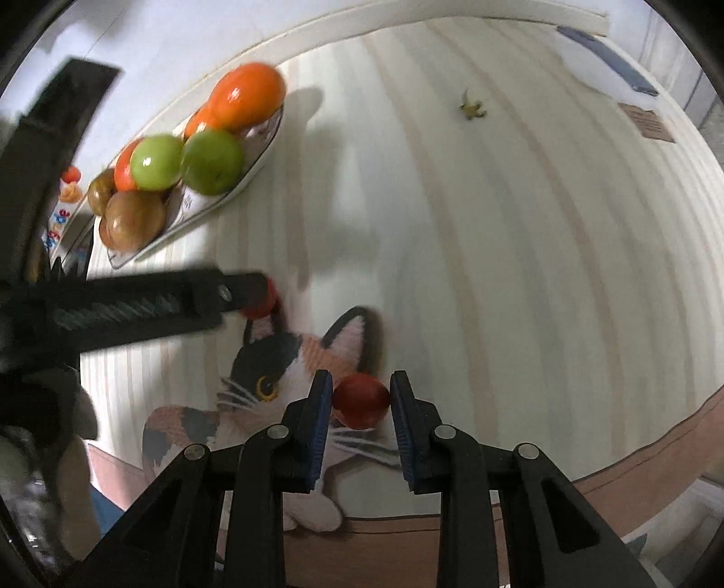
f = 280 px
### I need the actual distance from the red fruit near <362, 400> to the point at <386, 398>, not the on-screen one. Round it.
Around 1 cm, point to point.

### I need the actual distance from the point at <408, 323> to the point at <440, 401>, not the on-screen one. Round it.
Around 5 cm, point to point.

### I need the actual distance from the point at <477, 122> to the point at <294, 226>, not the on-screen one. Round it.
Around 16 cm, point to point.

